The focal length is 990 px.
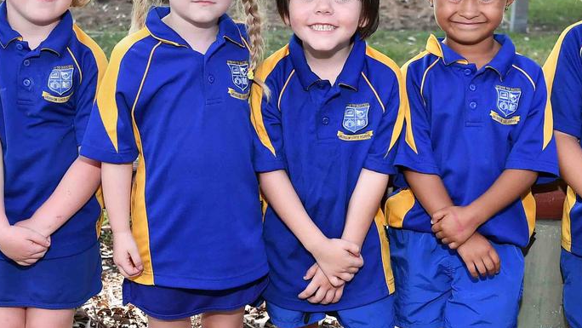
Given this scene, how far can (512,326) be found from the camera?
304 cm

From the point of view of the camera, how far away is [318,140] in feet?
9.64

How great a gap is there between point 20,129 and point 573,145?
1.66m

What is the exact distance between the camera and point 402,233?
10.2ft

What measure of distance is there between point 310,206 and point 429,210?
0.35m

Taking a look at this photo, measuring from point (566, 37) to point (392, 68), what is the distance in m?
0.56

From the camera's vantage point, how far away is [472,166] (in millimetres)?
2959

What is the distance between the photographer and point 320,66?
9.78ft

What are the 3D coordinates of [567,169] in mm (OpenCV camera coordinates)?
(831, 16, 3015)

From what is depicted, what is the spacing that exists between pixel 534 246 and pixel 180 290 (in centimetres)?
118

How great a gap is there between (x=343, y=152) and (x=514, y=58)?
1.94ft

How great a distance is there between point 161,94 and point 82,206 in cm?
44

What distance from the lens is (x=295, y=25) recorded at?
117 inches

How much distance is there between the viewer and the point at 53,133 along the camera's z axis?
2967mm

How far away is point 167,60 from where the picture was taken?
9.44 ft

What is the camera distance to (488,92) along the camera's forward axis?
295cm

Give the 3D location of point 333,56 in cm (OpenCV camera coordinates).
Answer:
(13, -32, 298)

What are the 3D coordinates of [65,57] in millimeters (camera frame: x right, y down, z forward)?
(-679, -320, 2976)
